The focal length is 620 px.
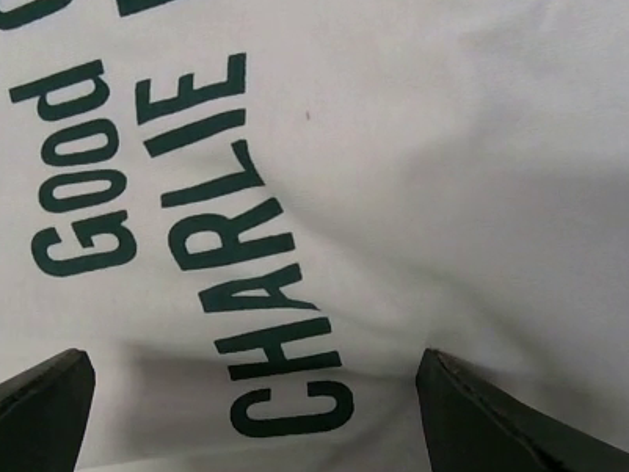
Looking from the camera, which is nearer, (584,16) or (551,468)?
(551,468)

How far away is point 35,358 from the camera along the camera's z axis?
17.4cm

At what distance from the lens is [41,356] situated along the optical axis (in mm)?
173

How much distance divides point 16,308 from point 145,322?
4.2 cm

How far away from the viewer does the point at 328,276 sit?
0.486ft

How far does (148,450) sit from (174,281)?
52 mm

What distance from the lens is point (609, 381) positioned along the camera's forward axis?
0.136 metres

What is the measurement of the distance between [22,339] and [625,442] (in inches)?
6.34

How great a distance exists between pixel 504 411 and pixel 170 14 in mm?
114

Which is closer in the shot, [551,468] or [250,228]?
[551,468]

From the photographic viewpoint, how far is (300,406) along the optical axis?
0.155m

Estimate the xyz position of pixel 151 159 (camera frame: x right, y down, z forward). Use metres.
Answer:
(-0.041, -0.019, 0.154)

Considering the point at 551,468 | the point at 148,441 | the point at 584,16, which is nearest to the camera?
the point at 551,468

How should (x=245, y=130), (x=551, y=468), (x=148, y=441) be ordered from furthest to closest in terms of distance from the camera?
1. (x=148, y=441)
2. (x=245, y=130)
3. (x=551, y=468)

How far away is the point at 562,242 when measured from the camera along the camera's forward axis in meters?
0.134

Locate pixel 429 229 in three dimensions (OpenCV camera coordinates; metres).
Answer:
(0.026, -0.001, 0.141)

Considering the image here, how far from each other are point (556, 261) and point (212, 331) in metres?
0.084

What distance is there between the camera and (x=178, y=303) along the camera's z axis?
15.9 centimetres

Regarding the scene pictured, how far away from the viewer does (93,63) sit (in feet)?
0.506

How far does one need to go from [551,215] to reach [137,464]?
0.129 m

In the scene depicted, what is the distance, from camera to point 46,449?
0.115 metres

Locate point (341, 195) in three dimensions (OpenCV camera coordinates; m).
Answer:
(0.006, -0.009, 0.144)
